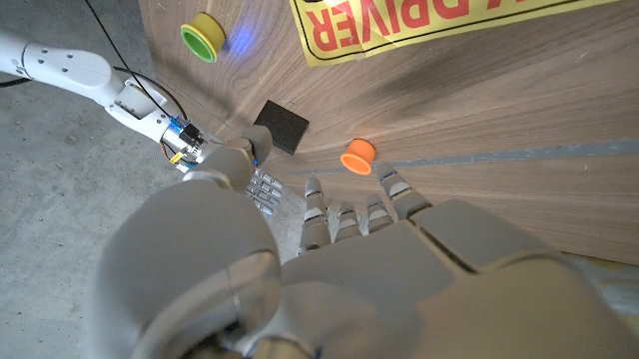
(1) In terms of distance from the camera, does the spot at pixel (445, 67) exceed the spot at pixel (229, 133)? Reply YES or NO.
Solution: NO
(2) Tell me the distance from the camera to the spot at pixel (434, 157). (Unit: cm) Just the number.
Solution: 33.4
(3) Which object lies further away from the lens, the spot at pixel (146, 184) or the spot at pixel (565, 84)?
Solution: spot at pixel (146, 184)
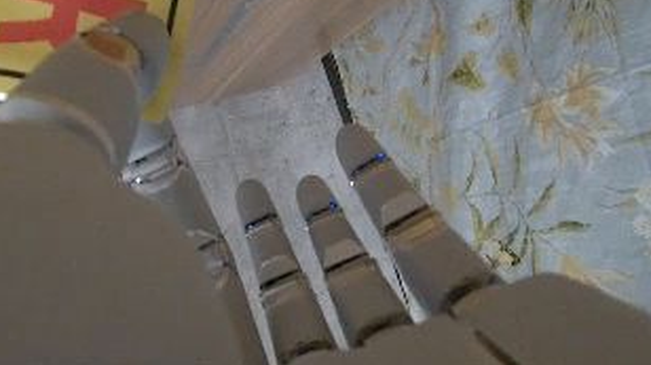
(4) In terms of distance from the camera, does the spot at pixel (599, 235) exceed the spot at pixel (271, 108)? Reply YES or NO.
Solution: NO
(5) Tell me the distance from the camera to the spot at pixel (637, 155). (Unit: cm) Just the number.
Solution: 49.7
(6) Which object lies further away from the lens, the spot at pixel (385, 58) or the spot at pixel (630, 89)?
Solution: spot at pixel (385, 58)
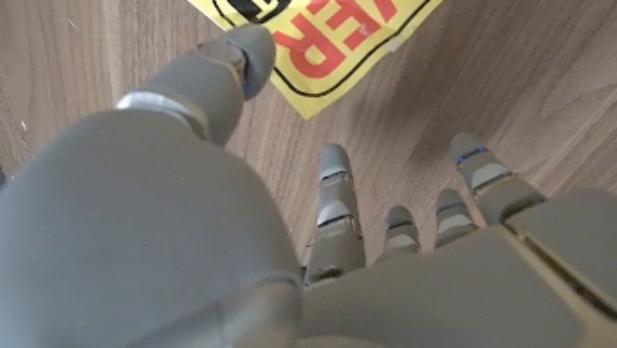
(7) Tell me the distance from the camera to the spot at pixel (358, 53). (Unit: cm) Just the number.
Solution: 19.8
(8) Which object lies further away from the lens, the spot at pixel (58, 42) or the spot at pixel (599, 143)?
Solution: spot at pixel (58, 42)
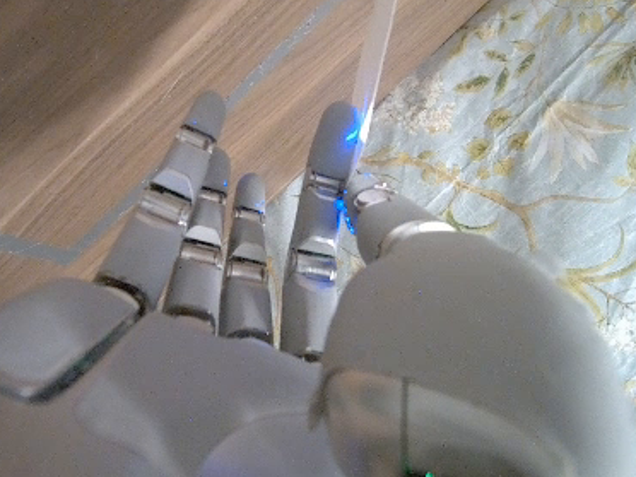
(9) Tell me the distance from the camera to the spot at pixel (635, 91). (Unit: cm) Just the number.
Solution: 55.0
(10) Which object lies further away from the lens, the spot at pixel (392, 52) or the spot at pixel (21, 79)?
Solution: spot at pixel (392, 52)
